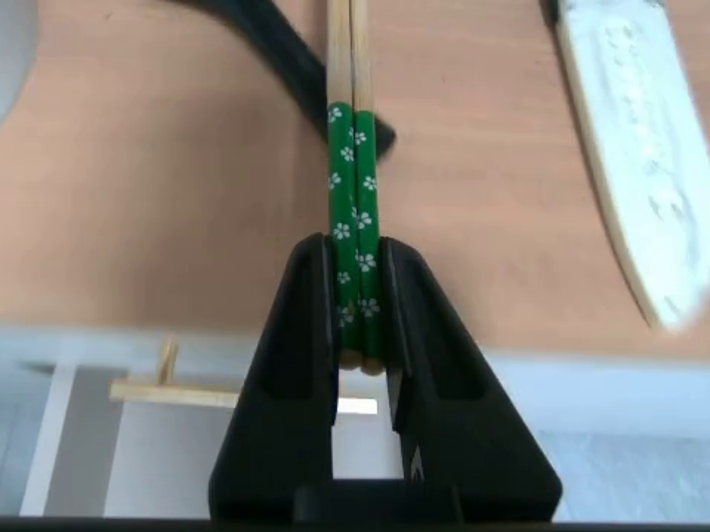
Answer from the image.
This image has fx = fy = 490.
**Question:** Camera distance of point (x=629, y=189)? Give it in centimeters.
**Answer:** 18.7 centimeters

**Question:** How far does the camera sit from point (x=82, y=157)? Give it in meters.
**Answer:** 0.167 meters

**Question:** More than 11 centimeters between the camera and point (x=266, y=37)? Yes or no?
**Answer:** yes

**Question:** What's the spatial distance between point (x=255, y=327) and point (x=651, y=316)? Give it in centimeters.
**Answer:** 13.5 centimeters

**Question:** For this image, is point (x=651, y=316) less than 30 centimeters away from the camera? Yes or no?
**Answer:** yes

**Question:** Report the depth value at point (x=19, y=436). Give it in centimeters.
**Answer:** 78.5 centimeters

